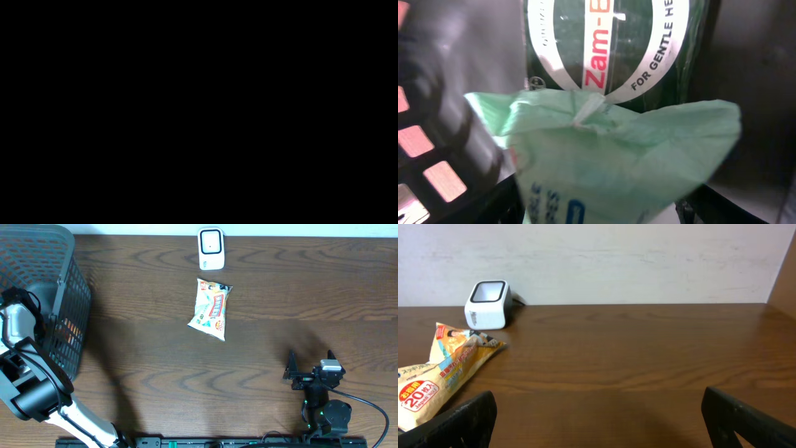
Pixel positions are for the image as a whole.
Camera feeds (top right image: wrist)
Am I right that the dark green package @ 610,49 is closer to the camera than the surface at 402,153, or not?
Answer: Yes.
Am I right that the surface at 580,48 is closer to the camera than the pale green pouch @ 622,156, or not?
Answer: No.
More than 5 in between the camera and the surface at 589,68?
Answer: No.
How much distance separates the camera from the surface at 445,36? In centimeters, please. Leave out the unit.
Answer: 11.7
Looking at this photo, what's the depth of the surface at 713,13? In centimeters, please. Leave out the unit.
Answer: 7.5
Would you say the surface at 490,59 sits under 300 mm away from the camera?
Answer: Yes.
